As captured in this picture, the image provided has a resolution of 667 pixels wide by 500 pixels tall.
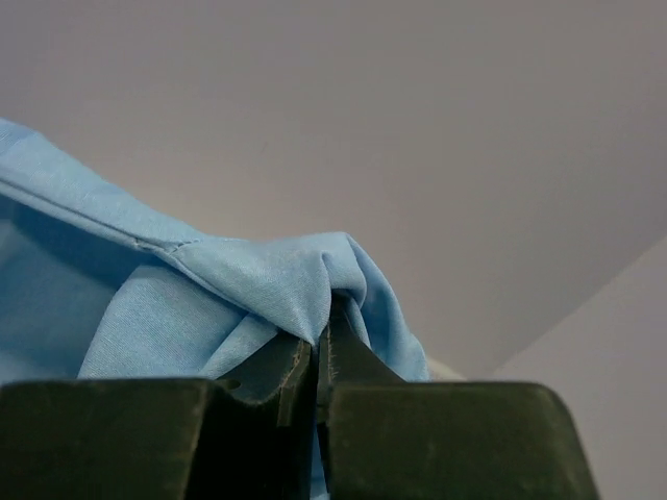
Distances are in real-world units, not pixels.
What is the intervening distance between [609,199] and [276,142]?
42.7 centimetres

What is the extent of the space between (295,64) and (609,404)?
0.552m

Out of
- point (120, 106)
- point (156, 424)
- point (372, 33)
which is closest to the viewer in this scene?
point (156, 424)

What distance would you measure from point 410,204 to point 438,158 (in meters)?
0.076

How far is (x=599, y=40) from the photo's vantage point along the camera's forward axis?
1.356 ft

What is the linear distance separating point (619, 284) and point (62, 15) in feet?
2.534

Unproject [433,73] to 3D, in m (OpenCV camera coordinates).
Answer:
(0.109, -0.200, 0.457)

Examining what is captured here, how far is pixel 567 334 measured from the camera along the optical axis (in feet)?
1.920

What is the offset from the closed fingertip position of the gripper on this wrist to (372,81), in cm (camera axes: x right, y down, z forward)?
(4.8, -21.7, 32.4)

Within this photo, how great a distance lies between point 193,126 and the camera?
54.3 cm

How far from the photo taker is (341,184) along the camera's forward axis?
56.2cm

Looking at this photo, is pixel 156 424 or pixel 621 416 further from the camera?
pixel 621 416

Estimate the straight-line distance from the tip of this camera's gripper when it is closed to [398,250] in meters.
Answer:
0.477

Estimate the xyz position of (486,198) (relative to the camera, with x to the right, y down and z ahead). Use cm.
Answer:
(19.7, -7.2, 53.9)

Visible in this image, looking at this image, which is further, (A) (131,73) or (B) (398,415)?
(A) (131,73)

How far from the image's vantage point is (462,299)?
25.76 inches

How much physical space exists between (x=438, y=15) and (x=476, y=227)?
0.272 metres

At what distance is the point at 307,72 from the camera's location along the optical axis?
478 mm

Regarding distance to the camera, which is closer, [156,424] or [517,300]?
[156,424]

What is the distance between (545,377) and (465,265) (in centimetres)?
19.8

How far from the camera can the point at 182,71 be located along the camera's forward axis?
0.499m

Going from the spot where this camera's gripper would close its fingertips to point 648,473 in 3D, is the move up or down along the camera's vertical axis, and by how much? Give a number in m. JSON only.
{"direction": "down", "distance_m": 0.210}

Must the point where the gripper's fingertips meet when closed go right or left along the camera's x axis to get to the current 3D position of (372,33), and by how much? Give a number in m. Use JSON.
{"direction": "right", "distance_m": 0.045}

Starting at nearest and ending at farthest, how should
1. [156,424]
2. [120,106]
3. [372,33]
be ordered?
1. [156,424]
2. [372,33]
3. [120,106]

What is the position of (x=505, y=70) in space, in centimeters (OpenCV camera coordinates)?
(18.5, -19.8, 44.3)

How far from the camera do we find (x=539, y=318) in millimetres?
647

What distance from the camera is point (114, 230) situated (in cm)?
11.3
